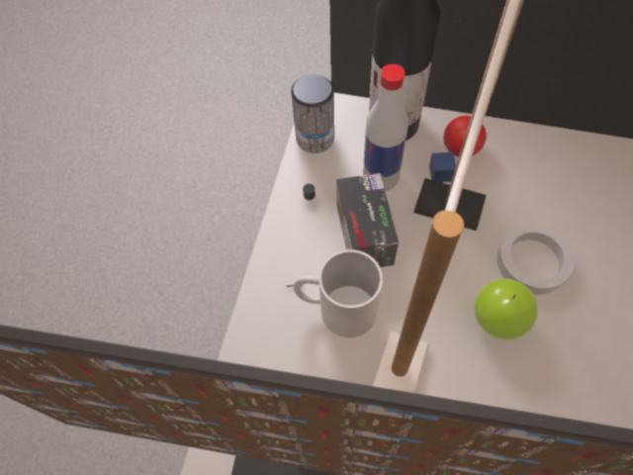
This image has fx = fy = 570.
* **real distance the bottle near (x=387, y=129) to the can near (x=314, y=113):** 0.133 metres
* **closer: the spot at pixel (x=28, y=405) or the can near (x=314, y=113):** the spot at pixel (x=28, y=405)
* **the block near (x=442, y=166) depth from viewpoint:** 0.900 metres
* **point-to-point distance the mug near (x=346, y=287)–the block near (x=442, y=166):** 0.248 metres
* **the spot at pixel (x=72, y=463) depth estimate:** 1.310 metres
